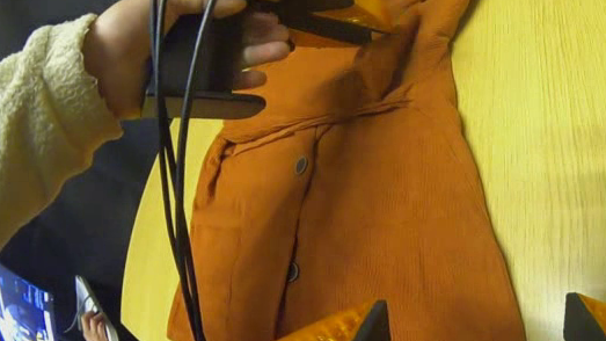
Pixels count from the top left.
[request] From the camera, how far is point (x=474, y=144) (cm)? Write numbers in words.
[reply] twenty-eight centimetres
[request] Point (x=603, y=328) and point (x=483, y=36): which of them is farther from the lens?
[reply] point (x=483, y=36)
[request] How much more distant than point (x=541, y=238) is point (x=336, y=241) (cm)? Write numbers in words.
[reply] twelve centimetres
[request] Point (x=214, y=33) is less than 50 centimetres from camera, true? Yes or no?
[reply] yes
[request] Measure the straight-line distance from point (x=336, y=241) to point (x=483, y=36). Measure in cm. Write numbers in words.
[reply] twenty-seven centimetres
